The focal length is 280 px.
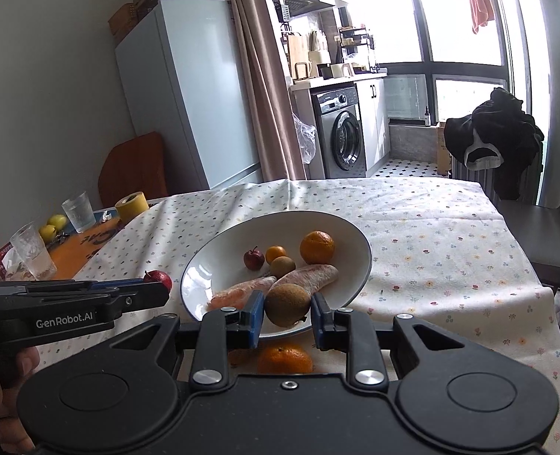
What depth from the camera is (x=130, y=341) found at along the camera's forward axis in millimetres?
73

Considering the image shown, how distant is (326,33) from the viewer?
90.54 inches

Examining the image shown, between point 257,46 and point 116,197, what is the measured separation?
97.6cm

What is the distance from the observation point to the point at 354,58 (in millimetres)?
2326

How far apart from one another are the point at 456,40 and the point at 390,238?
2598mm

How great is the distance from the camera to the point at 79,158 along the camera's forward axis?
1.075 meters

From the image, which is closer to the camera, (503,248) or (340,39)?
(503,248)

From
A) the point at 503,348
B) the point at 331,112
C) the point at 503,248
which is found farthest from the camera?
the point at 331,112

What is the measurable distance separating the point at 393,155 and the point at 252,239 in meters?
2.683

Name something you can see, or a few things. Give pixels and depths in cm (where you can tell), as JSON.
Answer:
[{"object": "brown kiwi", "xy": [287, 304], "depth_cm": 12.9}, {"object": "yellow tape roll", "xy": [132, 205], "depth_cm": 57.7}, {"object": "dark red apple", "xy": [158, 278]}, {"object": "tangerine", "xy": [285, 359], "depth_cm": 18.5}, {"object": "brown fruit", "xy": [283, 266], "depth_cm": 29.5}, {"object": "white plate", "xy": [215, 265], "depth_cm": 33.3}]

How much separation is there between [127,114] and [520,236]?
5.975 ft

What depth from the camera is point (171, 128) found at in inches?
41.63

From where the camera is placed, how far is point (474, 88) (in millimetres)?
1849

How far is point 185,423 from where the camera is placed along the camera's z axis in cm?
4.1

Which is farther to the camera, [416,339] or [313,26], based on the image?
[313,26]

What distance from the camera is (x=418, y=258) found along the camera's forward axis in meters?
0.290

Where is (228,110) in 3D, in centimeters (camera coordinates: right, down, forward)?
(-22.6, -51.3, 112.4)

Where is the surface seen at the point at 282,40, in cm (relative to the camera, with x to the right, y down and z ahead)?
(0.4, -111.9, 137.9)
